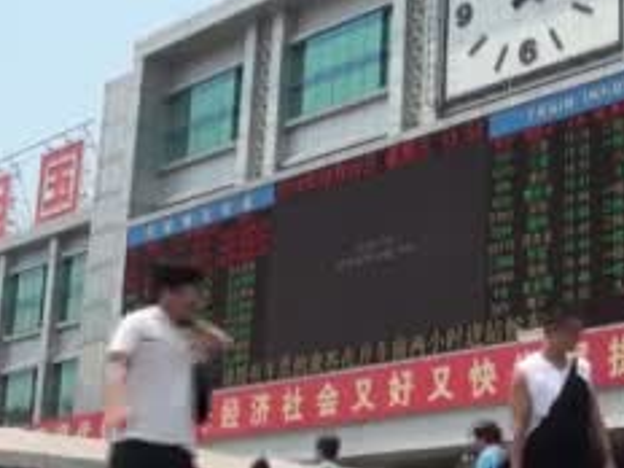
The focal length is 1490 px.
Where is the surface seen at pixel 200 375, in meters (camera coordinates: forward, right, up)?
(6.10, -0.44, -0.57)

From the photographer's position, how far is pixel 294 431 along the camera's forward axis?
72.1ft

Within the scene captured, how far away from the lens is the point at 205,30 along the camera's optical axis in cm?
3038

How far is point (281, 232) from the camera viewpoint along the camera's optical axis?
22.3 meters

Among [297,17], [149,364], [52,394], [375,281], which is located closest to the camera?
[149,364]

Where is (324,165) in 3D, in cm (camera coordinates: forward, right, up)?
(2188, 18, 100)

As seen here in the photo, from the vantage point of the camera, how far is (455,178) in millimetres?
19631

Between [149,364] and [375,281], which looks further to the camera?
[375,281]

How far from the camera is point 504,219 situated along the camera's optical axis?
61.4ft

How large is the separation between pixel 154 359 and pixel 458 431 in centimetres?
1423

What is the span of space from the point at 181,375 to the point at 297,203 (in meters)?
16.1

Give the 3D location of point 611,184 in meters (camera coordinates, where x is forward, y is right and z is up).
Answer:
(17.38, 3.54, 0.59)

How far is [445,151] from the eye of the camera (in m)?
20.0

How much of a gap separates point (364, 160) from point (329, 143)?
20.3ft

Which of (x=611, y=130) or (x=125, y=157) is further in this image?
(x=125, y=157)

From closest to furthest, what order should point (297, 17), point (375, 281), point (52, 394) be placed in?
point (375, 281)
point (297, 17)
point (52, 394)

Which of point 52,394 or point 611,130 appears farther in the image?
point 52,394

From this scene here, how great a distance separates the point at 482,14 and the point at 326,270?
5.90 meters

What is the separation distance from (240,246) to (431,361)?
4820 mm

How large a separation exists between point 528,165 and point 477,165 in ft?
3.14

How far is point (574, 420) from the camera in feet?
20.3

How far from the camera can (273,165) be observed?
28.1 metres

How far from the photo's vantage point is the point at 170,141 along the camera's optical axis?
31389 mm
